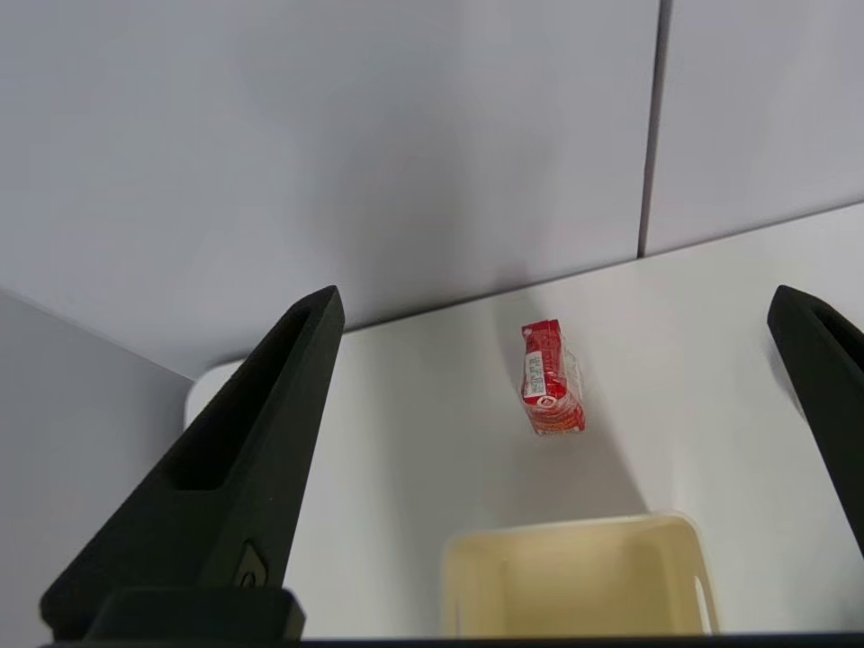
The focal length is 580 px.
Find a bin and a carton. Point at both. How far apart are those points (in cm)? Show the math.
Bin: pixel (574, 577), depth ~ 29.7 cm
Carton: pixel (550, 378), depth ~ 33.5 cm
Offset in the image plane ~ 10.0 cm
Depth offset = 33.5 - 29.7 = 3.8 cm
Straight-line distance = sqrt(offset in the image plane**2 + depth offset**2) = sqrt(10.0**2 + 3.8**2) = 10.7 cm
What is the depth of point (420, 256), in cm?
40.1
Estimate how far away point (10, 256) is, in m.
0.32
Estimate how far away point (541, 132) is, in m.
0.32
